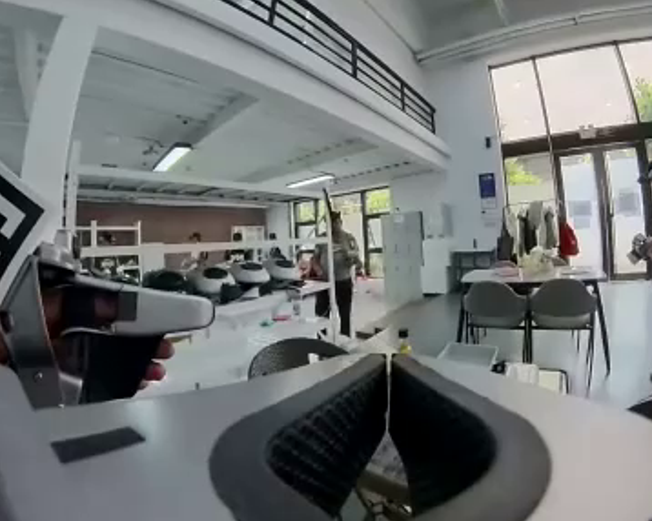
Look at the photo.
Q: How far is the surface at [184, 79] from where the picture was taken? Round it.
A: 2.2 m
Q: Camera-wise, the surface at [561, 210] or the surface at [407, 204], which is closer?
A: The surface at [561, 210]
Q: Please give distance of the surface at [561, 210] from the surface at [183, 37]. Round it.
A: 5.6 m
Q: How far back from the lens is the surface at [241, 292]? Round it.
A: 2.0 m
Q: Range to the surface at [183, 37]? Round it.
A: 1.5 m
